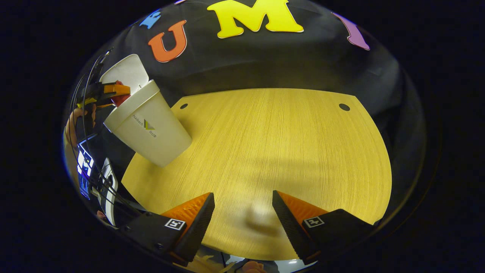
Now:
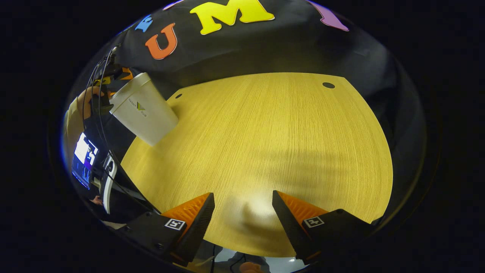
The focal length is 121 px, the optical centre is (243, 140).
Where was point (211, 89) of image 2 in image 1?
[224, 102]
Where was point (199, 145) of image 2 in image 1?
[228, 174]
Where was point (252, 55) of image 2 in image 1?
[271, 68]
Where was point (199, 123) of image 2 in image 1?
[221, 146]
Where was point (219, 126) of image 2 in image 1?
[248, 152]
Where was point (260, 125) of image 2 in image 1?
[292, 153]
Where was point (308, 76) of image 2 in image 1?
[323, 95]
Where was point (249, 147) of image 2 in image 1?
[286, 177]
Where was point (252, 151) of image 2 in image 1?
[290, 182]
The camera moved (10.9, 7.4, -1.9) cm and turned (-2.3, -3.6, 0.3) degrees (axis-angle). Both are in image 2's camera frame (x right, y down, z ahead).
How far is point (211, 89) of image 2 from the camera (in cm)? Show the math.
In image 1: (224, 102)
Lens distortion: too large to triangulate
Depth ≈ 56.4 cm
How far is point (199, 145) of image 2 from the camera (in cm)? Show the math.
In image 1: (228, 174)
Lens distortion: too large to triangulate
Depth ≈ 33.8 cm
